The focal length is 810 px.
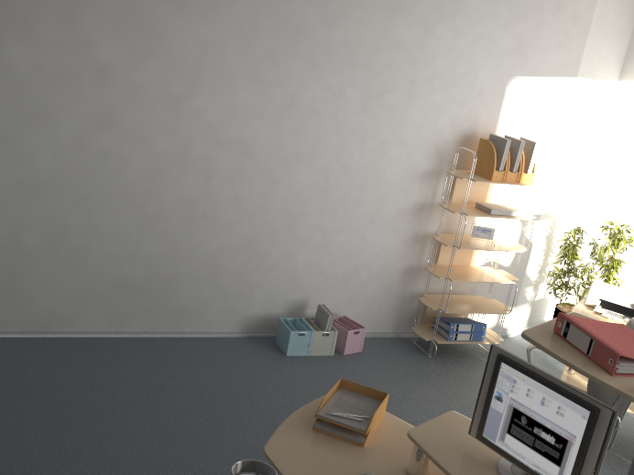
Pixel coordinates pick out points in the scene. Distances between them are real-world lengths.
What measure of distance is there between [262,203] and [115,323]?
132 cm

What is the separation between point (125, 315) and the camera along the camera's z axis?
18.3ft

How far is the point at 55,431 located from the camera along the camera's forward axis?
14.1 feet

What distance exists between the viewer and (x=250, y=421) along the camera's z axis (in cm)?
477

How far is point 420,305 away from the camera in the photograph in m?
6.47

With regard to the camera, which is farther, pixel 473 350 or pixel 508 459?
pixel 473 350

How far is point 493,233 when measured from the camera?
242 inches

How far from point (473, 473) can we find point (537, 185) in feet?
11.4

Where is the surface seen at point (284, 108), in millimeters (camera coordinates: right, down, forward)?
(-222, -871, 5529)

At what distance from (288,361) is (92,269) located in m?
1.49

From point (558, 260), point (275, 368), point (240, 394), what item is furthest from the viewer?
point (558, 260)

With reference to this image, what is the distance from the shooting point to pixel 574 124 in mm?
6569

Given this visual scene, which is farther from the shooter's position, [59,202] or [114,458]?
[59,202]

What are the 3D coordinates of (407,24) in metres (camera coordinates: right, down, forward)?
(0.61, -1.45, 5.67)

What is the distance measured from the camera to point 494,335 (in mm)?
6472

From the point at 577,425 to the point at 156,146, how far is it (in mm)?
3417

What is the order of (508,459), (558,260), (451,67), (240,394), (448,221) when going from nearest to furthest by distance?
(508,459) → (240,394) → (451,67) → (448,221) → (558,260)

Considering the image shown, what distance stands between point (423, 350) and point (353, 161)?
1577 millimetres

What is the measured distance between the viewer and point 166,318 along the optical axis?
568 centimetres

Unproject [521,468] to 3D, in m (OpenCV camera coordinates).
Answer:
(0.72, 0.82, 2.89)

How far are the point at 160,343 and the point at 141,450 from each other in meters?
1.39

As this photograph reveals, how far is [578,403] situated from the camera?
2.70 m

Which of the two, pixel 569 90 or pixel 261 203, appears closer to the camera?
pixel 261 203
